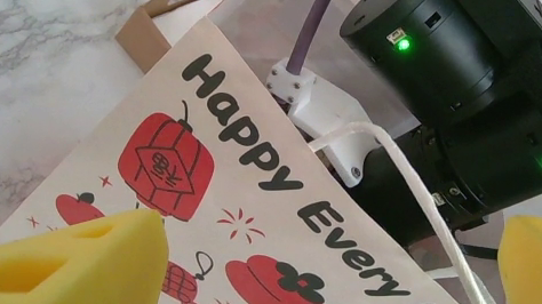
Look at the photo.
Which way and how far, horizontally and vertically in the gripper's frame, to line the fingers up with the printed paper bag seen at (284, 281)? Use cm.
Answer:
2.5 left, 11.2 down
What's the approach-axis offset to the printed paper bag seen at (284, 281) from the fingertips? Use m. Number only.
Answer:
0.075
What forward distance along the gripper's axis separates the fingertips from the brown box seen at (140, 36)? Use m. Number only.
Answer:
0.349
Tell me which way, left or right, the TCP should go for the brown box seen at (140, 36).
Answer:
left
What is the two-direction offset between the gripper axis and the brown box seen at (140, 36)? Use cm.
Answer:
19.9 left, 9.6 down
